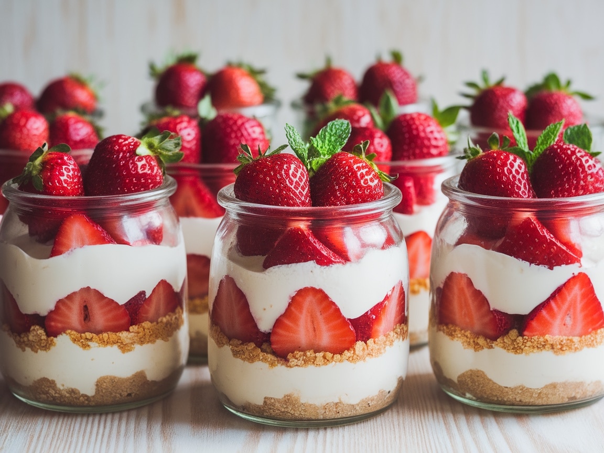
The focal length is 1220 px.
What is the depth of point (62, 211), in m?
0.479
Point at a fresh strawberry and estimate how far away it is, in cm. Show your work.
Position in the image: (130, 163)
Edges: (84, 181), (179, 146)
Size in pixels = √((179 - 84)² + (181 - 146)²) = 101 px
True size ≈ 4.1 cm
Distance from the camera = focal length × true size / size in pixels = 1220 × 4.1 / 101 = 49.5 cm
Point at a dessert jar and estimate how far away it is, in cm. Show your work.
Position in the image: (307, 311)
Edges: (302, 425), (314, 207)
Size in pixels = √((314 - 302)² + (425 - 207)²) = 218 px
True size ≈ 8.4 cm
Distance from the camera = focal length × true size / size in pixels = 1220 × 8.4 / 218 = 47.0 cm
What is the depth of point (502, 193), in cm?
47.8
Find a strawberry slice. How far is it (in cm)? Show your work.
Position in the image: (87, 314)
Edges: (46, 316), (127, 312)
Size in pixels = √((127 - 46)² + (316 - 312)²) = 81 px
True size ≈ 3.2 cm
Distance from the camera = focal length × true size / size in pixels = 1220 × 3.2 / 81 = 48.2 cm
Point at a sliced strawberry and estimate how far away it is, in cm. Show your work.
Position in the image: (535, 245)
Edges: (505, 235), (580, 261)
Size in pixels = √((580 - 505)² + (261 - 235)²) = 79 px
True size ≈ 3.1 cm
Distance from the camera = focal length × true size / size in pixels = 1220 × 3.1 / 79 = 47.9 cm
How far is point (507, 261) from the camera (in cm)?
47.5
